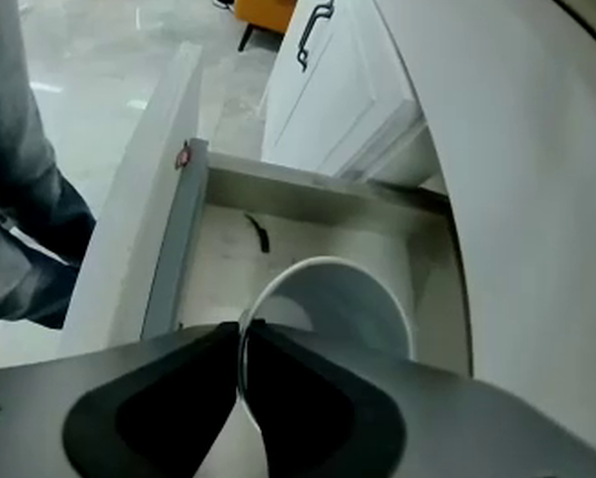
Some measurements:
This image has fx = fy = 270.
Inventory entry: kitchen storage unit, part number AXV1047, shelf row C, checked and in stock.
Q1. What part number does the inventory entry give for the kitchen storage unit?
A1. AXV1047

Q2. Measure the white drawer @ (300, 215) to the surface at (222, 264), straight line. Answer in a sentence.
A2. That's roughly 79 millimetres.

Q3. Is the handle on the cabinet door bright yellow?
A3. No, the handle is dark.

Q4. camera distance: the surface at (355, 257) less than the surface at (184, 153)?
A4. no

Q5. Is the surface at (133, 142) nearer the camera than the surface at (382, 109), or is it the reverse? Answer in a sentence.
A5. It looks like the surface at (133, 142) is nearer.

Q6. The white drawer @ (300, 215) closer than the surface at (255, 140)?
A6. yes

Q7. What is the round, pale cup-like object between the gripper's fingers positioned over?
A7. The open drawer

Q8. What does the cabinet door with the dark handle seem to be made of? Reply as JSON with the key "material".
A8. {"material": "painted wood"}

